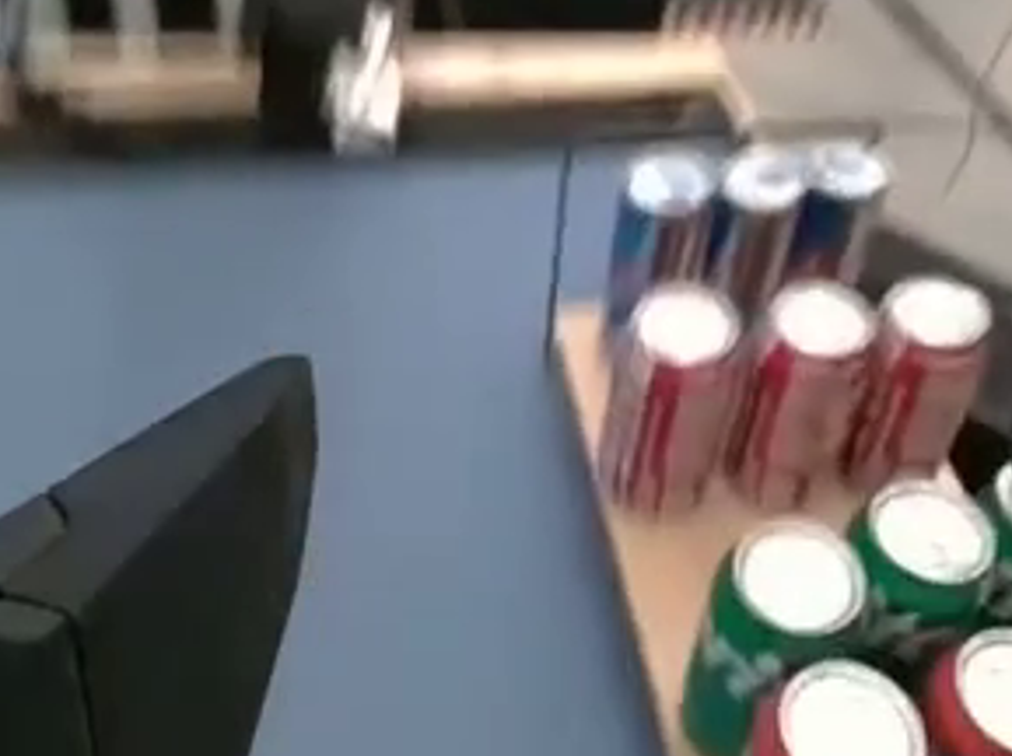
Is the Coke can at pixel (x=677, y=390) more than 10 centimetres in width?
no

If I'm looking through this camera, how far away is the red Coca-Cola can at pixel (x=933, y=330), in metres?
0.598

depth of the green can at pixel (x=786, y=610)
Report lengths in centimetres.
45.1

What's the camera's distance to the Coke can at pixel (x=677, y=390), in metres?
0.573

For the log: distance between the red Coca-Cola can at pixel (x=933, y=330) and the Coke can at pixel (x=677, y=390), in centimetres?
14.2

